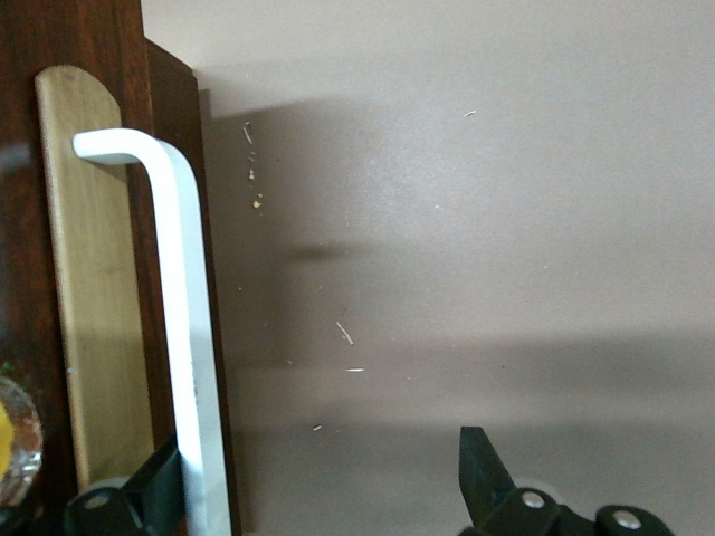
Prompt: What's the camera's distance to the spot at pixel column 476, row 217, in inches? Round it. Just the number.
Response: 10

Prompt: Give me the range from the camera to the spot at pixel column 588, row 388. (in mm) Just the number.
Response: 237

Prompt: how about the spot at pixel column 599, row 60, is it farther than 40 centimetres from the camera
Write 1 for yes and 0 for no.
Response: 0

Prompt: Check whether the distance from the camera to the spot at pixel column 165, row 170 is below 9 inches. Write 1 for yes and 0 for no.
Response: 1

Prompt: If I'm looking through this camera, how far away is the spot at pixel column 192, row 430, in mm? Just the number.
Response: 126

